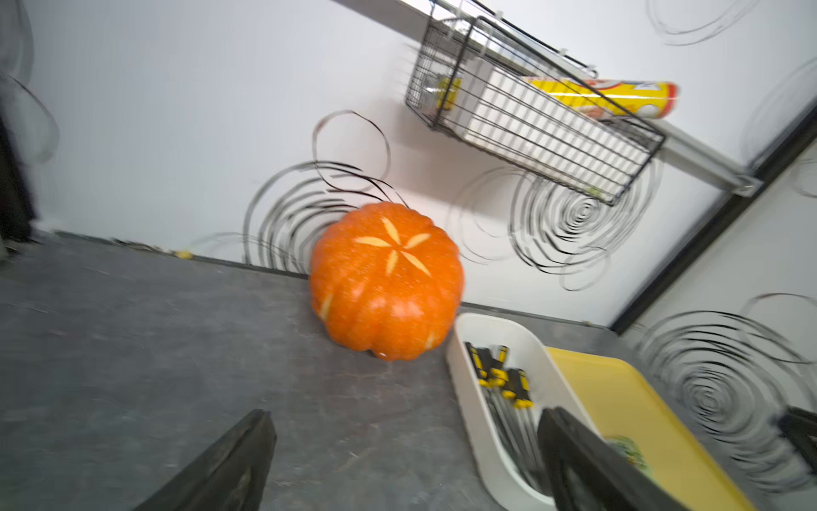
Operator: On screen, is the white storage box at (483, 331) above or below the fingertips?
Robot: above
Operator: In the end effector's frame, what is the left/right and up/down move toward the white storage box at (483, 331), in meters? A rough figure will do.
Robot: 0.13 meters right, 0.24 meters down
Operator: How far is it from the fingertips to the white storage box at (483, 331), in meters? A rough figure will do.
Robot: 0.42 meters
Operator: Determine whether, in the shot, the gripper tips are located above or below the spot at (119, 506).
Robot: above
